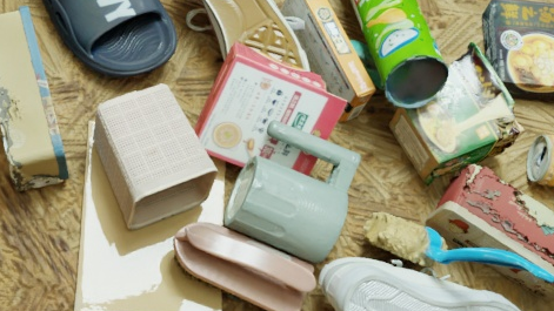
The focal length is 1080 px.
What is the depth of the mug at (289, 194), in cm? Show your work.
Edge pixels: (317, 136), (270, 246)
True span ≈ 12.2 cm
Apparent span = √((317 − 270)² + (246 − 136)²) = 120 px
Distance = focal length × true span ÷ apparent span = 1080 × 12.2 ÷ 120 = 109.8 cm
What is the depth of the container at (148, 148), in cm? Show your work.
Edge pixels: (127, 93), (177, 214)
True span ≈ 13.1 cm
Apparent span = √((177 − 127)² + (214 − 93)²) = 131 px
Distance = focal length × true span ÷ apparent span = 1080 × 13.1 ÷ 131 = 108.0 cm
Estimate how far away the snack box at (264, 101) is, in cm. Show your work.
Edge pixels: (211, 89), (329, 137)
True span ≈ 13.2 cm
Apparent span = √((329 − 211)² + (137 − 89)²) = 127 px
Distance = focal length × true span ÷ apparent span = 1080 × 13.2 ÷ 127 = 112.3 cm
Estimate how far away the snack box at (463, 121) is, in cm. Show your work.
Edge pixels: (405, 153), (505, 85)
True span ≈ 13.3 cm
Apparent span = √((505 − 405)² + (153 − 85)²) = 121 px
Distance = focal length × true span ÷ apparent span = 1080 × 13.3 ÷ 121 = 118.7 cm
